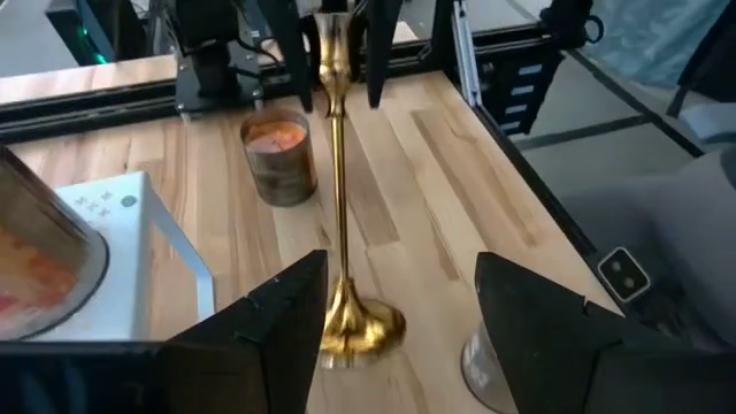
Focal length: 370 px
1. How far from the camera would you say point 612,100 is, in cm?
Estimated at 201.5cm.
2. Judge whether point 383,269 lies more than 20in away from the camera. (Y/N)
N
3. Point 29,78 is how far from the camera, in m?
Somewhere near 0.605m.
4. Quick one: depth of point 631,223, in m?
Close to 0.681m.
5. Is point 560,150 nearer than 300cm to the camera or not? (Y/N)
Y
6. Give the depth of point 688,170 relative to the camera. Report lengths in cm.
Estimated at 61.1cm.
